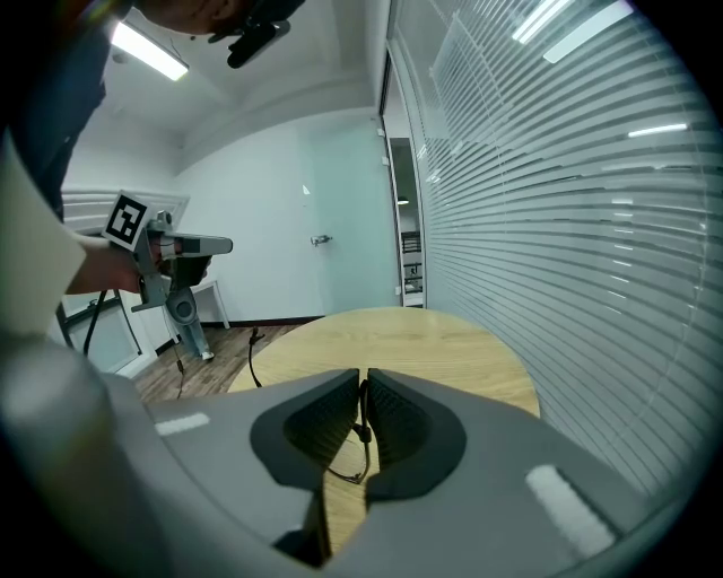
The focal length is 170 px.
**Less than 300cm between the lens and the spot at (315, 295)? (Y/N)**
Y

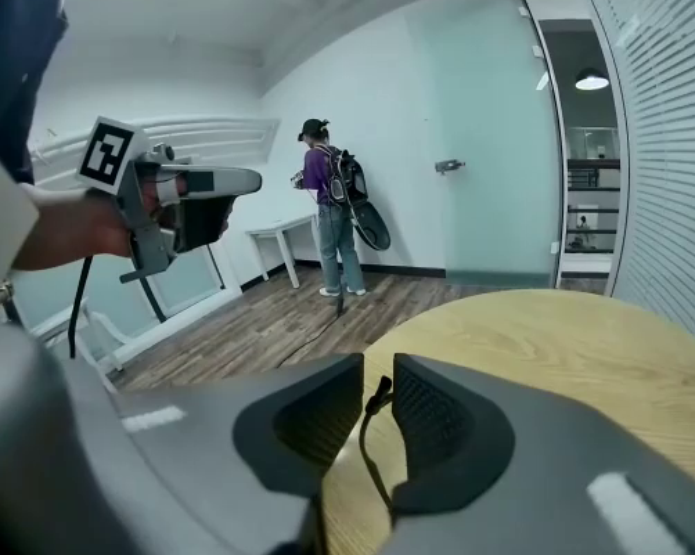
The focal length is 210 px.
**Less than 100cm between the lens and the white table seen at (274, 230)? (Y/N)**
N

